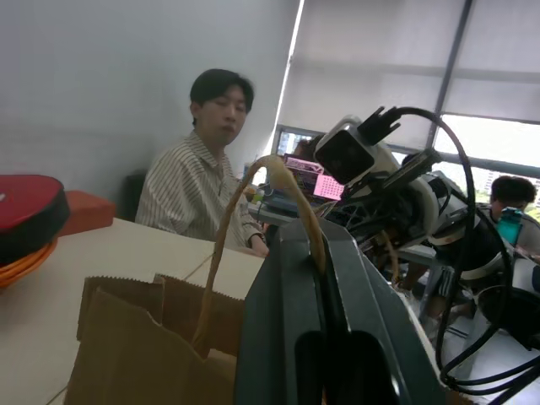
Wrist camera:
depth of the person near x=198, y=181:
0.916 meters.
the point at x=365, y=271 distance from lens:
0.068 meters.
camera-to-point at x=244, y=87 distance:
0.930 meters.
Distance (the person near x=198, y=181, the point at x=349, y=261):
0.877 meters.
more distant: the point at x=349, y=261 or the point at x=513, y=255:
The point at x=513, y=255.
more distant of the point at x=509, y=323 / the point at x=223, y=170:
The point at x=223, y=170.
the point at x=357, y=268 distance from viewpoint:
0.067 meters.
